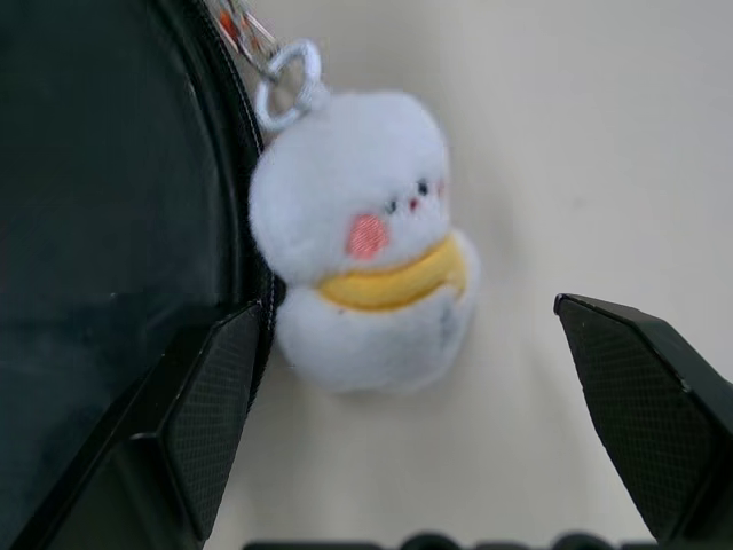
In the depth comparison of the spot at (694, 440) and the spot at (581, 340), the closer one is the spot at (694, 440).
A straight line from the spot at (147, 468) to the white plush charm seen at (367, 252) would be 5.2cm long.
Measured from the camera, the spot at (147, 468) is 6.1cm away.
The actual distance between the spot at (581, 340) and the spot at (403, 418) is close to 4.5cm.
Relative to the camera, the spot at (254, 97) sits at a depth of 10.8cm.
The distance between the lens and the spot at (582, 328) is 9.3cm.
